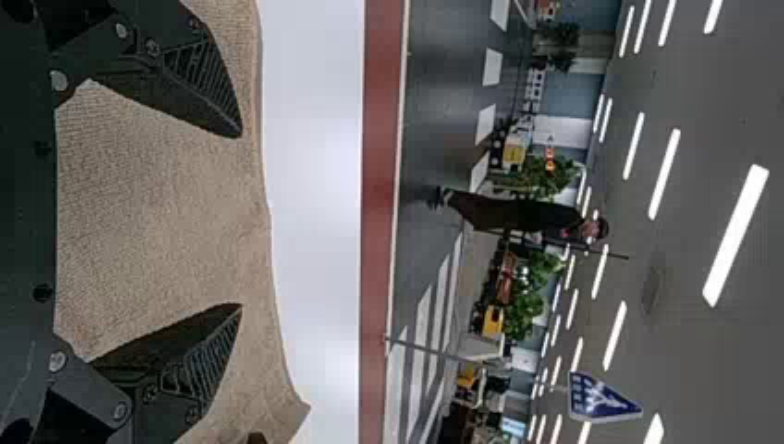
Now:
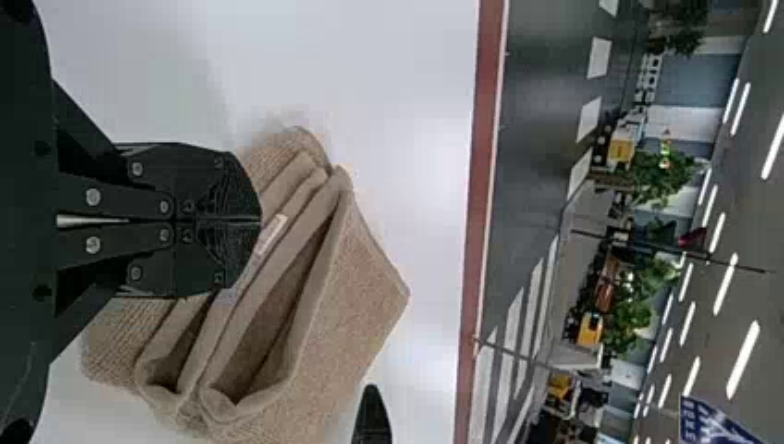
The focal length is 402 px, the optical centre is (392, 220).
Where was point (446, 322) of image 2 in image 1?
[343, 304]
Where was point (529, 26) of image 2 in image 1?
[429, 30]
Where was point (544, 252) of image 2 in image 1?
[449, 249]
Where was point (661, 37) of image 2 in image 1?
[543, 55]
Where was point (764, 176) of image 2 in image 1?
[625, 177]
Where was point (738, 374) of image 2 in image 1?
[612, 348]
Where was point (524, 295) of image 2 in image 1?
[432, 292]
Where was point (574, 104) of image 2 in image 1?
[471, 109]
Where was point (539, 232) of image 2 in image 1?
[444, 229]
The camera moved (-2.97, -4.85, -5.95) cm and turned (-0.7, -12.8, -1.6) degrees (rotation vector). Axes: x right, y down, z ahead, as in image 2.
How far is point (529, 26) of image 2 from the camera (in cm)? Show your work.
Match in image 1: (429, 30)
Lens distortion: small
Corrected for the turn = (429, 30) rotated by (0.7, 12.8, 1.6) degrees = (529, 17)
Shift in y = 17 - 26 = -9 px, too small to triangulate
Depth: about 331.4 cm
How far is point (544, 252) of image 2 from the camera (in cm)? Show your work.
Match in image 1: (449, 249)
Lens distortion: small
Corrected for the turn = (449, 249) rotated by (0.7, 12.8, 1.6) degrees = (544, 249)
Shift in y = 249 - 252 = -3 px, too small to triangulate
Depth: about 568.6 cm
